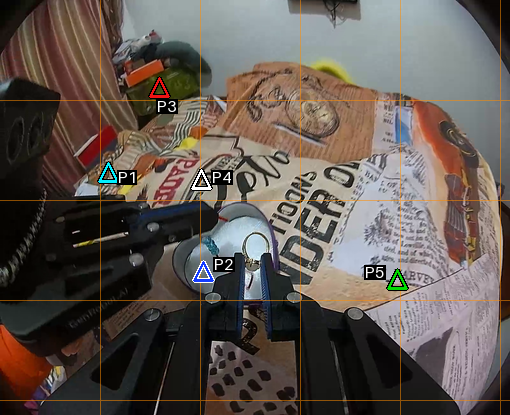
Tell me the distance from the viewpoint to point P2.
176 mm
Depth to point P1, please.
643 mm
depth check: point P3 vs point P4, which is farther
point P3
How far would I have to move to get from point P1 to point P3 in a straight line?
862 mm
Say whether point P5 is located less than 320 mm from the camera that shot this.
yes
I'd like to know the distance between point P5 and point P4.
257 mm
